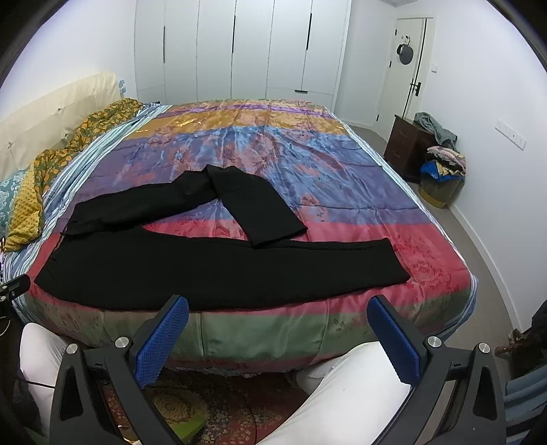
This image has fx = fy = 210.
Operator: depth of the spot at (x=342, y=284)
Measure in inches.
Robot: 14.0
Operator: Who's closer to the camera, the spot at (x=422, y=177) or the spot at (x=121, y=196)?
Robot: spot at (x=121, y=196)
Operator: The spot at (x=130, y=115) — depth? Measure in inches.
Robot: 41.9
